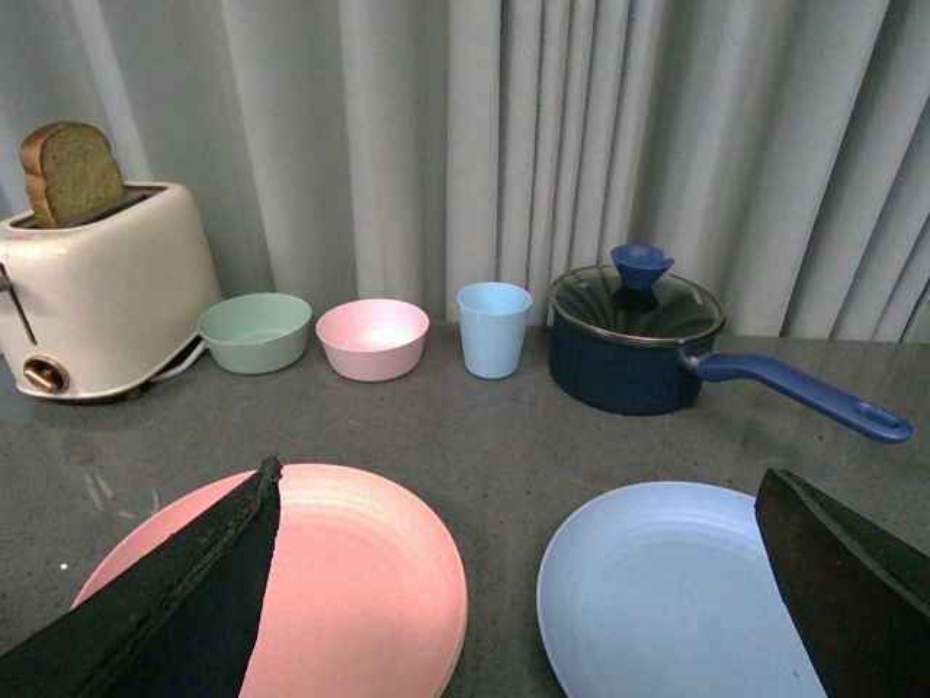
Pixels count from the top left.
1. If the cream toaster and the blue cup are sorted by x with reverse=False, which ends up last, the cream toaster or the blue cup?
The blue cup
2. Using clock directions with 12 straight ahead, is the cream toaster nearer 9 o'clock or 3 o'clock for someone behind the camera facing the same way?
9 o'clock
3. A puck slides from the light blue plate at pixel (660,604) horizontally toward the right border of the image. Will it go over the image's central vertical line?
No
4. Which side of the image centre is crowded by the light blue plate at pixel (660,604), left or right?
Right
